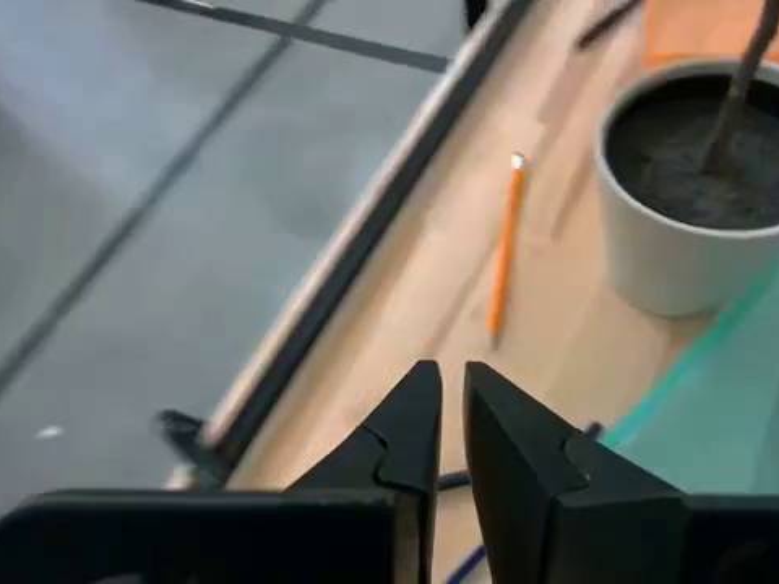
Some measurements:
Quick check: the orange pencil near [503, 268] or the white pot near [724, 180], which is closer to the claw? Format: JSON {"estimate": "white pot"}
